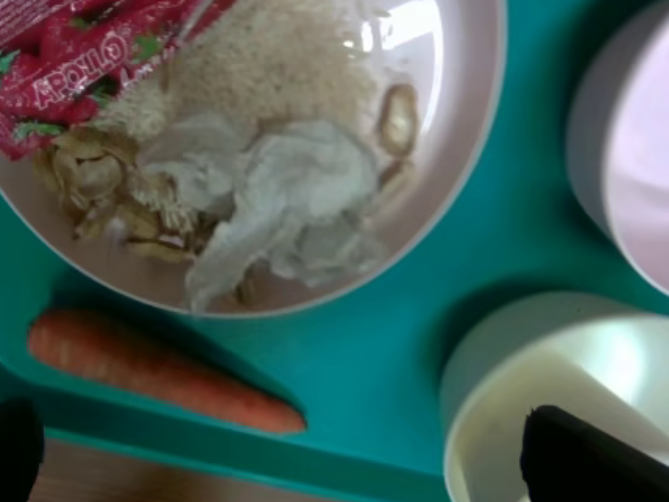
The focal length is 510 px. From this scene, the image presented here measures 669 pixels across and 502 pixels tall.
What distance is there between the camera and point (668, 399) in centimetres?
23.5

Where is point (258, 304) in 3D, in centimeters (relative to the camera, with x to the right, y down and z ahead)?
(-3.1, 2.1, 20.1)

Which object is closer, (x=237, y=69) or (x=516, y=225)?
(x=237, y=69)

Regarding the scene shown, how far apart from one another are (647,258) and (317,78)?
5.47 inches

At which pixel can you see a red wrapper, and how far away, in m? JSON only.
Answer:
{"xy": [64, 42], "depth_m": 0.142}

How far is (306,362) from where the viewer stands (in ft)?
0.78

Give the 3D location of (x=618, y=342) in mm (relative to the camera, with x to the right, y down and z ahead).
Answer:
(122, 39, 231)

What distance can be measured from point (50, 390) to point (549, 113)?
248mm

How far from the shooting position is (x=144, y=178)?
7.14 inches

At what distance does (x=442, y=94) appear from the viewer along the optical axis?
18.9cm

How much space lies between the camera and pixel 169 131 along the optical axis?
0.17m

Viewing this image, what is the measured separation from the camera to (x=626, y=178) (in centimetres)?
21.1

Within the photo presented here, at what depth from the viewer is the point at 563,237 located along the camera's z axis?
22.8 centimetres

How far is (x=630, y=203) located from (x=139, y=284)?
0.20 metres

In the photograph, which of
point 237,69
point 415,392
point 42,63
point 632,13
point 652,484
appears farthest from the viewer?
point 415,392

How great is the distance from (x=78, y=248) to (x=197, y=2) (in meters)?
0.10

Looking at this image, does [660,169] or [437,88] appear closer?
[437,88]

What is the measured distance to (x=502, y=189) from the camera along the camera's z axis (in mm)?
217
